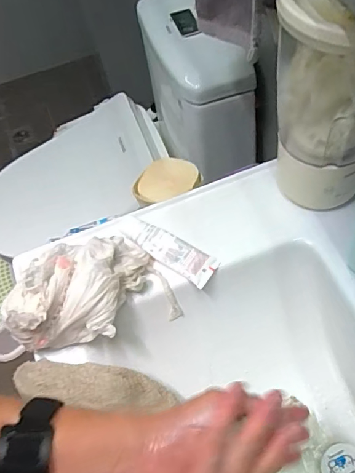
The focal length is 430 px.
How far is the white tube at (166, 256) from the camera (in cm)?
56.0
